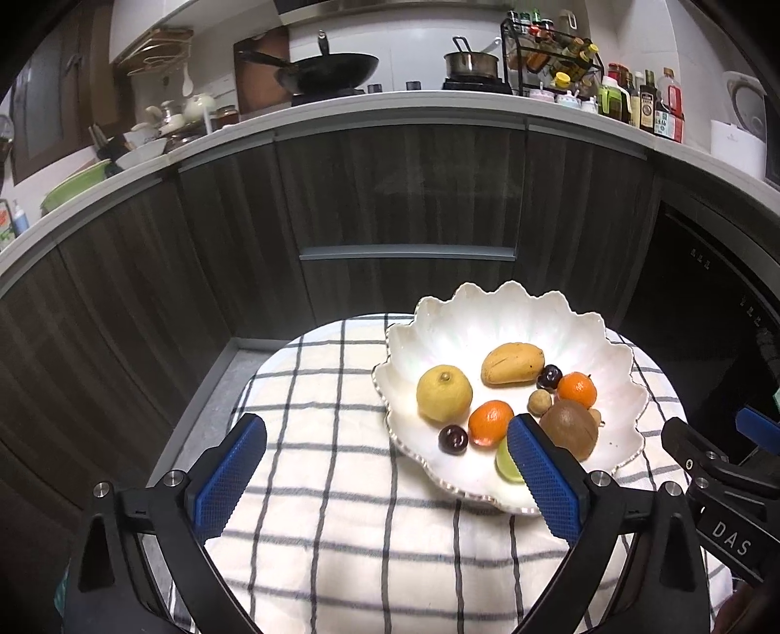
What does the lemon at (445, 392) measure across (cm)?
I'd say 5.2 centimeters.
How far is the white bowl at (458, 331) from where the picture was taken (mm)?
Roughly 367 millimeters from the viewpoint.
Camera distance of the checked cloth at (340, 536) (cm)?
Looks like 21.7 centimeters.
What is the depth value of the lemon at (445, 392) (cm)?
I'd estimate 25.7 centimeters.
